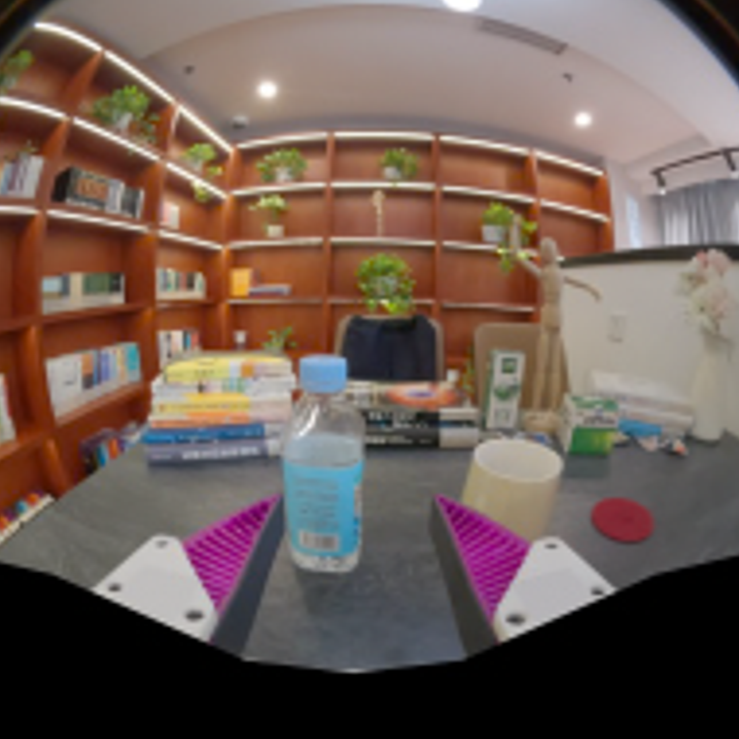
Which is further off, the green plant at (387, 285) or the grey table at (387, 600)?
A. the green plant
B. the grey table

A

